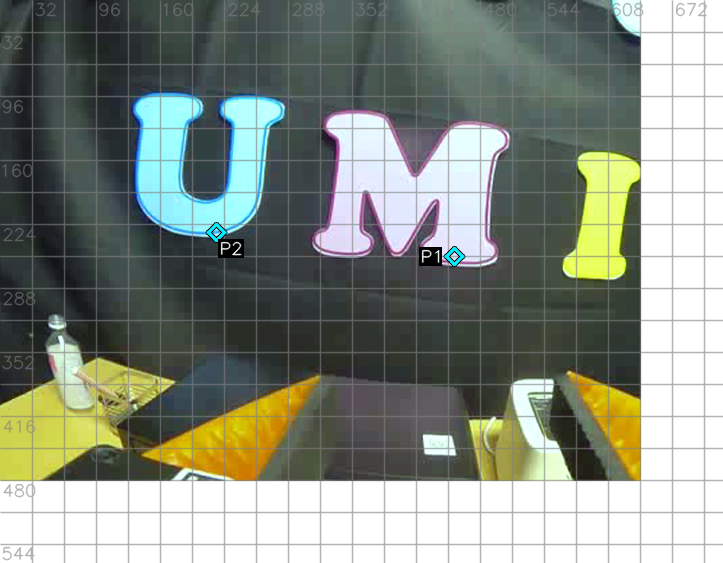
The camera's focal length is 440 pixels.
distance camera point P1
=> about 80.7 cm
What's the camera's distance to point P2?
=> about 85.2 cm
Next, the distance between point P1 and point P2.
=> about 46.3 cm
